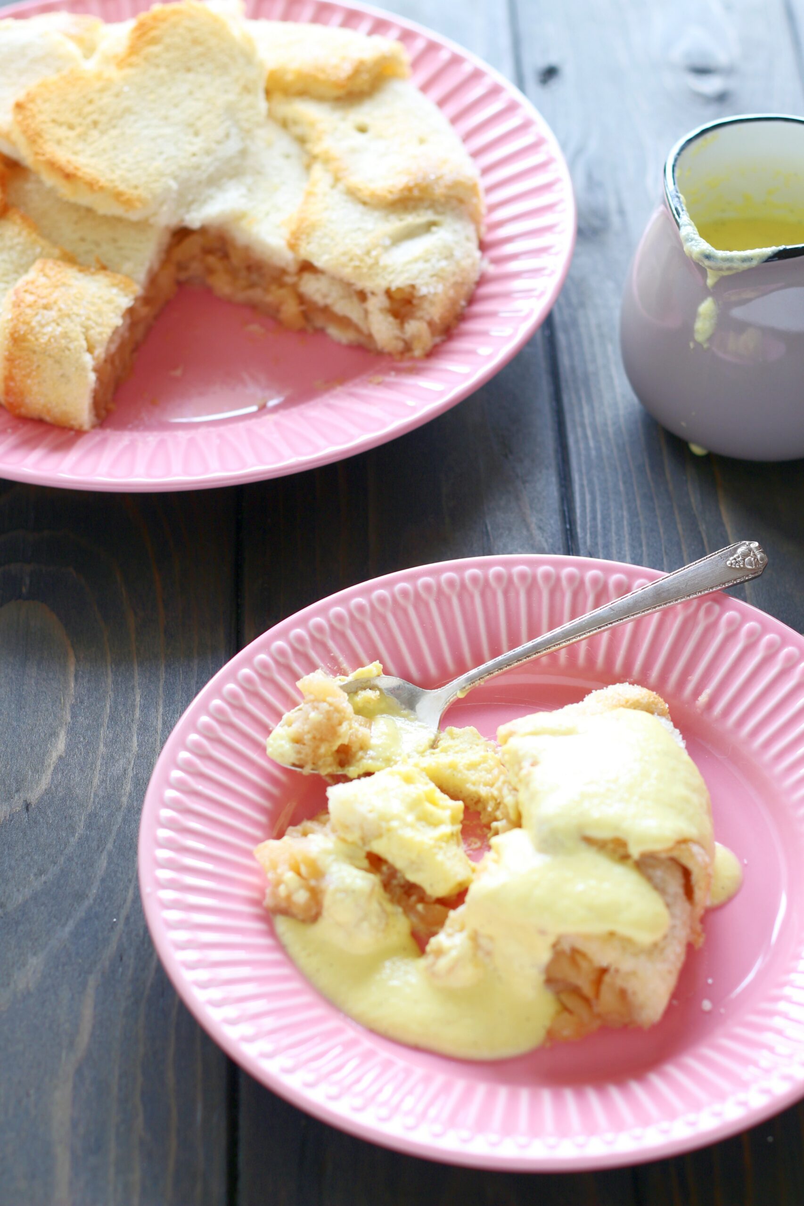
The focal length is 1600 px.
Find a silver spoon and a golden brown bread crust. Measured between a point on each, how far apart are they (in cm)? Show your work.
Silver spoon: at (583, 627), depth ≈ 48.0 cm
Golden brown bread crust: at (325, 59), depth ≈ 58.6 cm
Offset across the image ≈ 22.2 cm
Depth offset = 58.6 - 48.0 = 10.6 cm
Straight-line distance = sqrt(offset across the image^2 + depth offset^2) = sqrt(22.2^2 + 10.6^2) = 24.6 cm
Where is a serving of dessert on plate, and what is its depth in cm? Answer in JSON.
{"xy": [519, 892], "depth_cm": 41.8}
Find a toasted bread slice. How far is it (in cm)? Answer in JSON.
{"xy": [386, 145], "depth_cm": 57.5}
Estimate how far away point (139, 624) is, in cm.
52.3
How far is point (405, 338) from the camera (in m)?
0.565
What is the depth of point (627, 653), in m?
0.486
